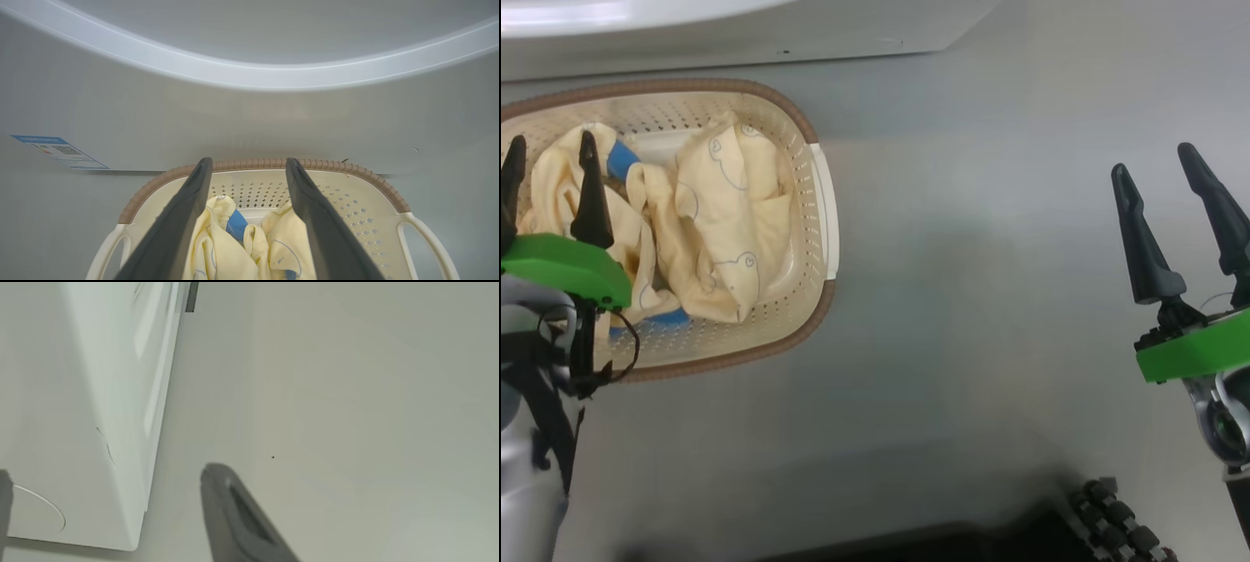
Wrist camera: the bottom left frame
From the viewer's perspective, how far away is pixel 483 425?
0.54m

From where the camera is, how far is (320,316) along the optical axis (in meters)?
0.63

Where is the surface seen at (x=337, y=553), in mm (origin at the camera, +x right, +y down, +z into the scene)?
(69, 110, 439)

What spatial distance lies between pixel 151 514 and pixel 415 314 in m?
0.40

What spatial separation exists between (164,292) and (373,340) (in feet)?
0.94

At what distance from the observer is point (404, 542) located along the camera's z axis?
1.482 ft

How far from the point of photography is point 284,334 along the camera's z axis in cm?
61.0

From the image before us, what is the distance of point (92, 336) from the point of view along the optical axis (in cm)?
21.2

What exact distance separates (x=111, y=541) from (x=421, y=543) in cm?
25.7

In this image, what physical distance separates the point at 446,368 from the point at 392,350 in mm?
56

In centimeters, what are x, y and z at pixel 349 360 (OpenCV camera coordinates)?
(10.5, -6.9, 58.6)

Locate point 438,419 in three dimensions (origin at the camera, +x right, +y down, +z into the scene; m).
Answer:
(0.177, -0.003, 0.540)

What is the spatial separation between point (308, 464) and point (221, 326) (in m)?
0.22

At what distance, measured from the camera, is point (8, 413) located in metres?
0.24

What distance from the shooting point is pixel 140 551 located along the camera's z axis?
41.7cm

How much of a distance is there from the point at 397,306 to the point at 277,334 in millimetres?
150

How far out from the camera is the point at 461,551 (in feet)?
1.48

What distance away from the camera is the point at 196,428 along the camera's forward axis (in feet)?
1.67
